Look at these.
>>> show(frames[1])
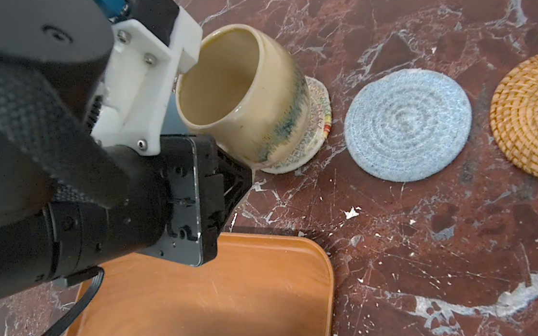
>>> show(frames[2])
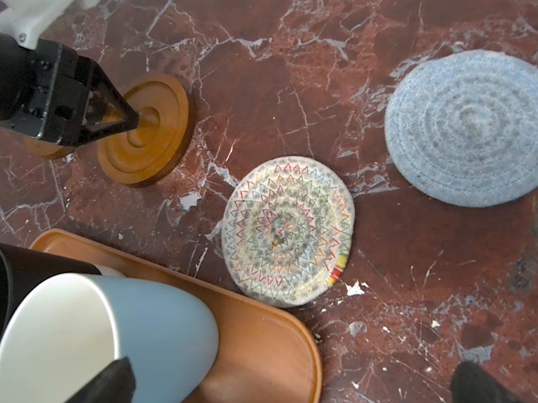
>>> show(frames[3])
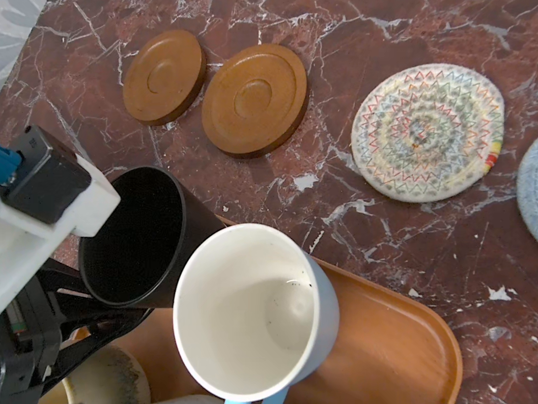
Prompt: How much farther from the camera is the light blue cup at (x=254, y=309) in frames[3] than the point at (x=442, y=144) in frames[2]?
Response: 0.045 m

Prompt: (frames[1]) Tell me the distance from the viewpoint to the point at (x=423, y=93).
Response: ~0.287 m

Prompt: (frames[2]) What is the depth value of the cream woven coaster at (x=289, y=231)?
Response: ~0.239 m

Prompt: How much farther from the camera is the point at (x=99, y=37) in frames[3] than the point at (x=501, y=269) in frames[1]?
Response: 0.267 m

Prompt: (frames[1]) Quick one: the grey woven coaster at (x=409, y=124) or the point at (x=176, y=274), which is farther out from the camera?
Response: the point at (x=176, y=274)

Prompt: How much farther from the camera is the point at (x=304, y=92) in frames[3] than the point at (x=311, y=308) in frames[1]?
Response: 0.049 m

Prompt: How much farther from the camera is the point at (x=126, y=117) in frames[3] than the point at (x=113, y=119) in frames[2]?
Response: 0.113 m

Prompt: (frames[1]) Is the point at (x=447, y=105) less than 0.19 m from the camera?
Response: nope

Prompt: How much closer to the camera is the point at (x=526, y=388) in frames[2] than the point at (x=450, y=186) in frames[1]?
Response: 0.081 m

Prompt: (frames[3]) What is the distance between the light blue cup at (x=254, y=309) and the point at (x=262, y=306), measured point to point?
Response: ~0.012 m

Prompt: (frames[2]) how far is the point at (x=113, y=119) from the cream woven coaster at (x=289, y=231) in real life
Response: ~0.189 m

